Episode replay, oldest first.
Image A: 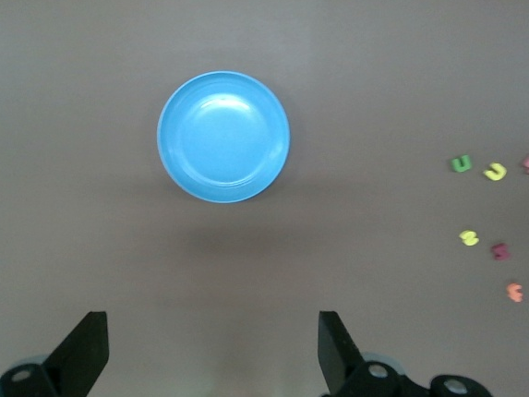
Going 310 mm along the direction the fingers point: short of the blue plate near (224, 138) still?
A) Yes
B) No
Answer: A
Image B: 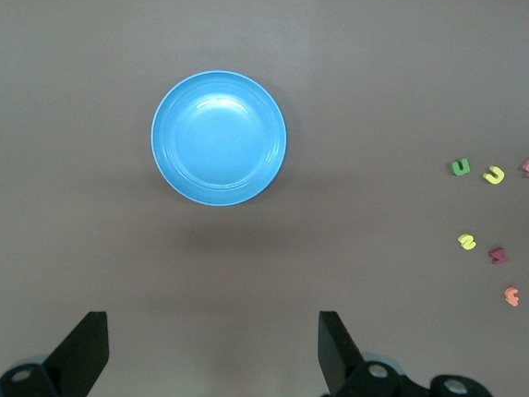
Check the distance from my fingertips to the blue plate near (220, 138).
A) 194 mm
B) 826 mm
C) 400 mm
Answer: C
